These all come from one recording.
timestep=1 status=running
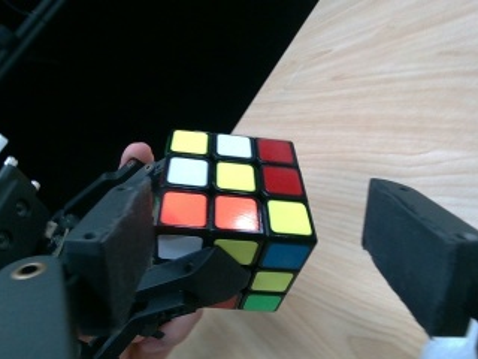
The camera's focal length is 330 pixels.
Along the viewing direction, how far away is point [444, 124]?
22.0 centimetres
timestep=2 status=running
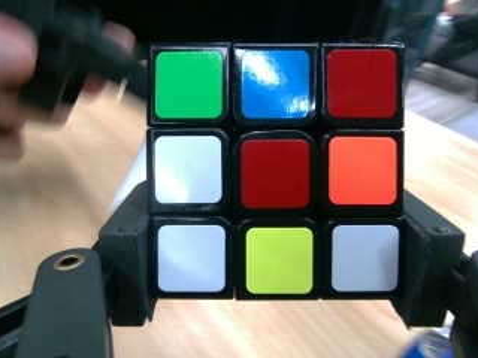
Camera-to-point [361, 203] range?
7.8 centimetres
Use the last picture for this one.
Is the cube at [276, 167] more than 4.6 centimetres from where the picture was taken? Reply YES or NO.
YES
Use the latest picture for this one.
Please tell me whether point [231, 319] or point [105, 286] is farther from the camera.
Point [231, 319]
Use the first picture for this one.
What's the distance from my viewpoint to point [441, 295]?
6.8 centimetres
